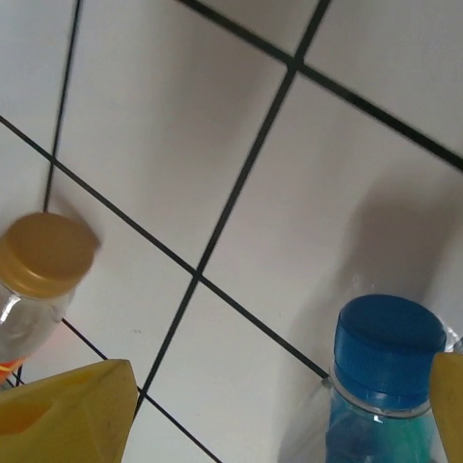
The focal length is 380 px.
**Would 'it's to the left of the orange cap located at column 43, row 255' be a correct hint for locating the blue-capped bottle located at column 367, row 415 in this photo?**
no

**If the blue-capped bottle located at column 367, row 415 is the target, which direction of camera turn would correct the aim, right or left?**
right

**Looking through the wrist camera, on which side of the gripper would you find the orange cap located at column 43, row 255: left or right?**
left

